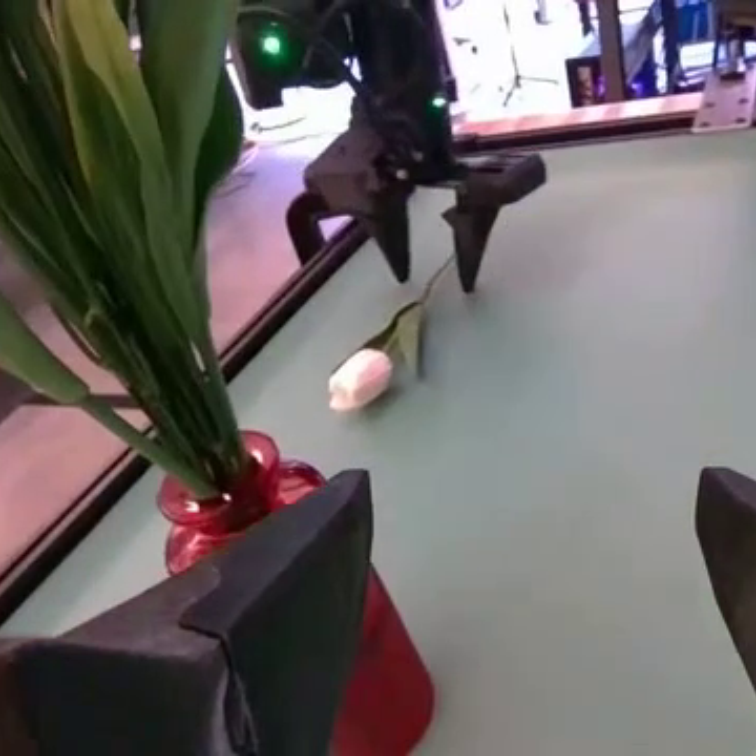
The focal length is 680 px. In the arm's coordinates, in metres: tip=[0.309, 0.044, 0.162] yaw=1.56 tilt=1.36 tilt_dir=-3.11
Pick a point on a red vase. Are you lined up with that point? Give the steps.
Red vase: at (387, 685)
Going straight down, the gripper lands: below the picture
Offset right in the picture: about -0.066 m
Offset up in the picture: about 0.056 m
Picture right, in the arm's axes = (cos(yaw), sin(yaw)) = (cos(1.56), sin(1.56)) = (0.011, 1.000)
Picture up, in the arm's axes = (-sin(yaw), cos(yaw)) = (-1.000, 0.011)
Move = offset right * picture right + offset up * picture up = -0.066 * (0.011, 1.000) + 0.056 * (-1.000, 0.011) = (-0.057, -0.065) m
Goal = tip + move = (0.309, 0.044) + (-0.057, -0.065) = (0.252, -0.021) m
Distance to move = sqrt((-0.057)^2 + (-0.065)^2) = 0.086 m
Lined up (within 0.02 m)? 0.086 >= 0.02, so no
